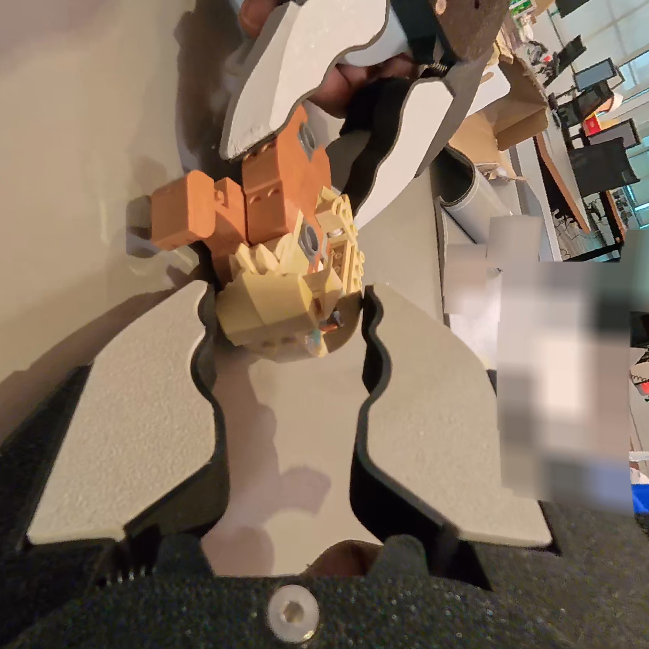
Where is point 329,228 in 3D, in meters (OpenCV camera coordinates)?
(0.000, -0.040, 0.176)

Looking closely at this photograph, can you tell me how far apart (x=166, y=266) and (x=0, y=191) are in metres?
0.05

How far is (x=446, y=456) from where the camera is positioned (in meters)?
0.08

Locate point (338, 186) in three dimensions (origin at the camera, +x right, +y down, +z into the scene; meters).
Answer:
(0.006, -0.074, 0.229)

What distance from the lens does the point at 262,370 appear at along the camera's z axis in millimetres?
175

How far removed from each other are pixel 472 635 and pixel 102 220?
5.69 inches

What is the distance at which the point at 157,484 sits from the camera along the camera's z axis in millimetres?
66

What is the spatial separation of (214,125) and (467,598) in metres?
0.20

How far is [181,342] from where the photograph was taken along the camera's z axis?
0.10 m

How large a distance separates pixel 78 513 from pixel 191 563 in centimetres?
2.0

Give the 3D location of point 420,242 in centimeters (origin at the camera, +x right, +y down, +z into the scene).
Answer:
(7.1, -6.4, 33.7)

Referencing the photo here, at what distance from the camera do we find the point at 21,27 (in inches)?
5.25

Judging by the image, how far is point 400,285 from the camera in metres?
0.29

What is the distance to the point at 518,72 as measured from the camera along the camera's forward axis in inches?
19.84

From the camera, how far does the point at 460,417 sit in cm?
8.4

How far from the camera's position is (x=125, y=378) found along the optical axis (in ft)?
0.28
